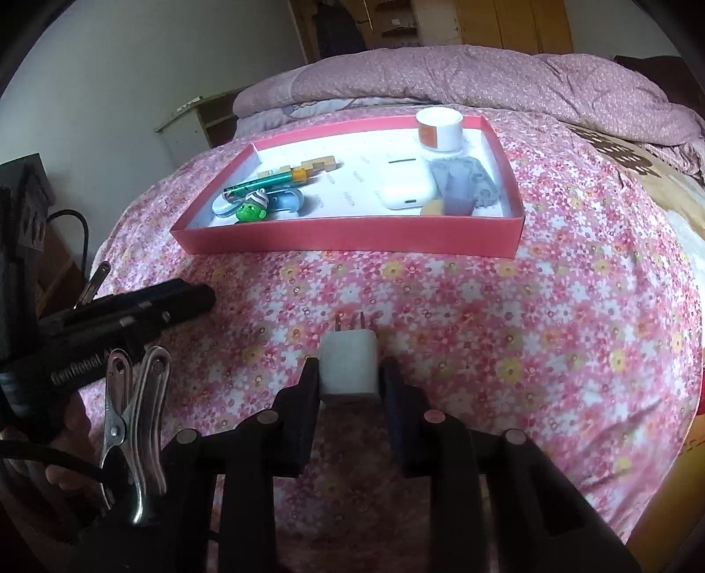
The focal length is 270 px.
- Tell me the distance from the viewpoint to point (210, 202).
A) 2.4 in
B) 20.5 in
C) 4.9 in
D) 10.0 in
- D
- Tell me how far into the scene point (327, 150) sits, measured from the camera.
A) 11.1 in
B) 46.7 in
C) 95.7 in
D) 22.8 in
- A
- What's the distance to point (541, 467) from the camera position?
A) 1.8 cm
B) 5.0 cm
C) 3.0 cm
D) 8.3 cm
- B
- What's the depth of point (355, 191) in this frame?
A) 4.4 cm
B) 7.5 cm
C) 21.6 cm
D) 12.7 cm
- C
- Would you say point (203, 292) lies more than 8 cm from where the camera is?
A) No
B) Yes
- B
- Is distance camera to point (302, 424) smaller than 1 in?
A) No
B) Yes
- A
